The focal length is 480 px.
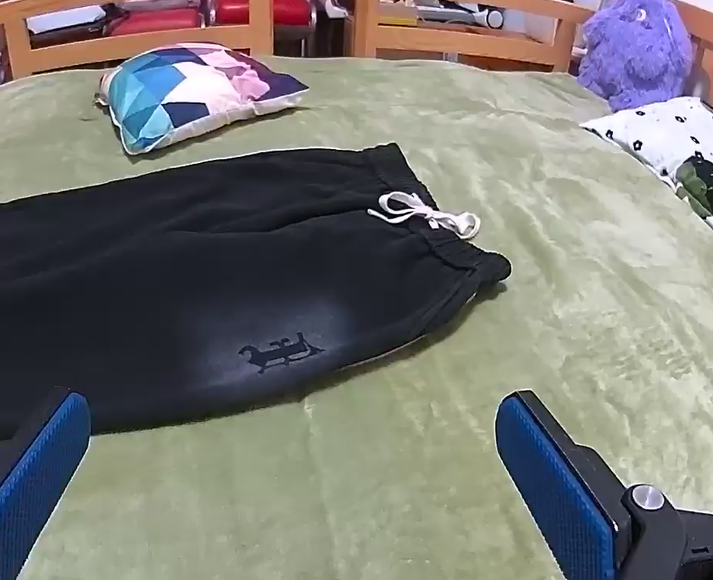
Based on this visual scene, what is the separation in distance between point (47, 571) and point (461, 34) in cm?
141.2

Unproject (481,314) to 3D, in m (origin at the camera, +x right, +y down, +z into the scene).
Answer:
(0.132, 0.026, 0.495)

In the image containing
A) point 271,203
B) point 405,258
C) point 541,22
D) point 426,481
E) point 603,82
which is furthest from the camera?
point 541,22

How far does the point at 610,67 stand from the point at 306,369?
126.2 centimetres

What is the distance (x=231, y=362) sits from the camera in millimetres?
405

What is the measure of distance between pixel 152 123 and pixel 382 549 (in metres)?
0.678

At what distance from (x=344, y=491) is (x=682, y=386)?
0.379 meters

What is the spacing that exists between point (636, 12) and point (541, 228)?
3.037 ft

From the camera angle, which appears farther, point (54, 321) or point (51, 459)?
point (54, 321)

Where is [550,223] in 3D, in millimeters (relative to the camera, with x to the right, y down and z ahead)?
(281, -91, 645)

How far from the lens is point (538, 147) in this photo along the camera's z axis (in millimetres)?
872

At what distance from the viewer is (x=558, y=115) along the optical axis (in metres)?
1.056

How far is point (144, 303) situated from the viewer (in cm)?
42.5

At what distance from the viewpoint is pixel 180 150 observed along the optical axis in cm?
71.7

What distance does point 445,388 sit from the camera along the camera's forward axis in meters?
0.417

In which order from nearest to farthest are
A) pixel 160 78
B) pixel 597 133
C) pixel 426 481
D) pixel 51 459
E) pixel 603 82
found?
1. pixel 51 459
2. pixel 426 481
3. pixel 160 78
4. pixel 597 133
5. pixel 603 82

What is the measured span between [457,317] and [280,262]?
0.190 metres

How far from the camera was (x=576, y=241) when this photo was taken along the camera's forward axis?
61.7 centimetres

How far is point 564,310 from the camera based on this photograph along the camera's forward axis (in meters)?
0.509

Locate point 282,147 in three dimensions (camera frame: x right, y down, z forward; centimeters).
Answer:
(-11.8, -23.0, 74.7)

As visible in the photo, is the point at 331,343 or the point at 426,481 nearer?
the point at 426,481

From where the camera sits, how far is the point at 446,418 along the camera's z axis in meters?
0.393
